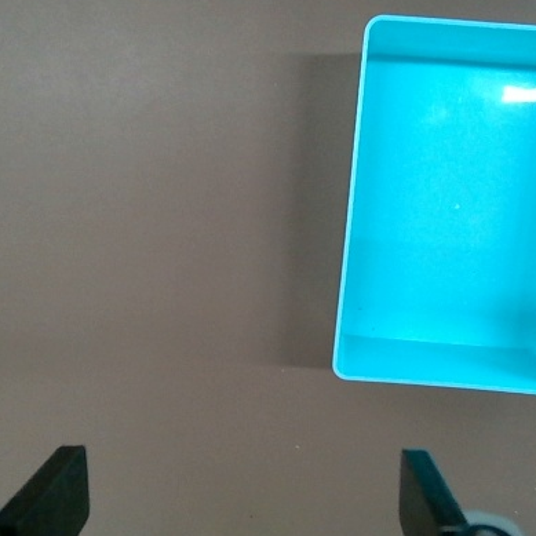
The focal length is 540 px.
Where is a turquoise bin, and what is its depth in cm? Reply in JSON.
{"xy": [496, 131], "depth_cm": 54.8}
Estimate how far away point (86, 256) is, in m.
0.592
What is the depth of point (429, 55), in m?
0.527
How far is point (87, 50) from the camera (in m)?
0.548
